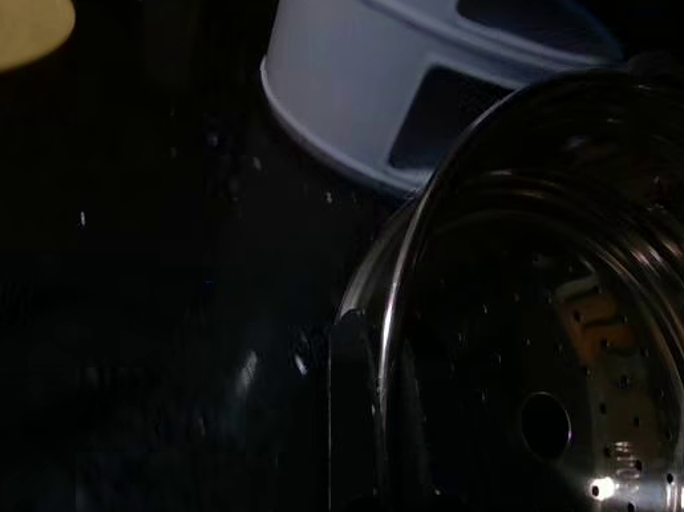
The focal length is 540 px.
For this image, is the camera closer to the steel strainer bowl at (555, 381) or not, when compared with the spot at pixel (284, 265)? Yes
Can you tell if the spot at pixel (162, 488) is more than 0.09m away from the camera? Yes
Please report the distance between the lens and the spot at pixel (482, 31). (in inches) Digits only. 10.2
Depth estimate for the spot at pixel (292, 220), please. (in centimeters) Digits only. 29.8
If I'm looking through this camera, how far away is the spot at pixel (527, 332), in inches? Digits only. 7.3
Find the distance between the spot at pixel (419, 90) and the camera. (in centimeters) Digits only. 28.6
